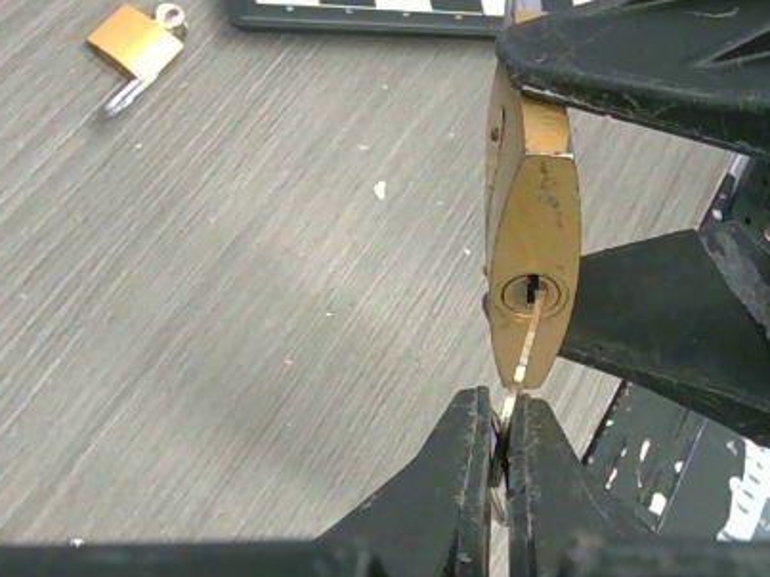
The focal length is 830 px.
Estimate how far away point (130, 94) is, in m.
0.432
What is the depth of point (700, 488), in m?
0.529
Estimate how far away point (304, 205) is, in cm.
46.4
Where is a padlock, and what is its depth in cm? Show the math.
Location: (535, 218)
Edges: (484, 242), (581, 242)
Size in pixels = 581 − 484 = 97 px
Actual size ≈ 1.9 cm
Depth = focal length × actual size ÷ size in pixels = 830 × 1.9 ÷ 97 = 16.3 cm
